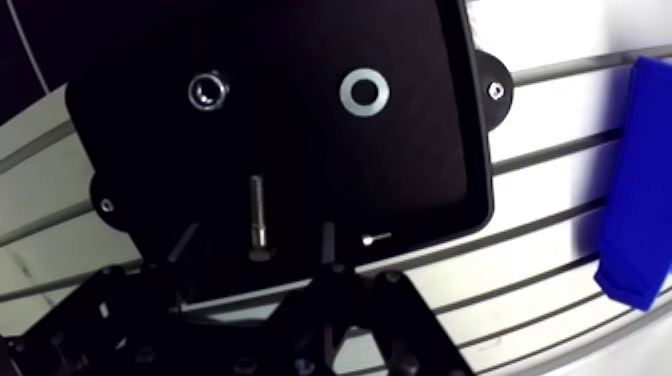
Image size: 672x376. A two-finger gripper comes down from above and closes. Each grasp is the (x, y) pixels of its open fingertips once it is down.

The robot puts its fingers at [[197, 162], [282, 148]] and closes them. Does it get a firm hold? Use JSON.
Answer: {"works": false, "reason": "misses"}

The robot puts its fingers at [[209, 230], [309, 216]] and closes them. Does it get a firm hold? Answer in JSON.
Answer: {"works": true}

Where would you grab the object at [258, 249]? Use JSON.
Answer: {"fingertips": [[236, 227], [279, 224]]}

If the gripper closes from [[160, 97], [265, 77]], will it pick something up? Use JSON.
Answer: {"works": true}

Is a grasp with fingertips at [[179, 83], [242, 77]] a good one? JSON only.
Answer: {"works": true}

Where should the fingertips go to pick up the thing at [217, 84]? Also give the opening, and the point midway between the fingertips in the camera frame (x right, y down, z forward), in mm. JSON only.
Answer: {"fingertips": [[188, 54], [235, 123]], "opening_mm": 42, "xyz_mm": [-57, -52, 172]}

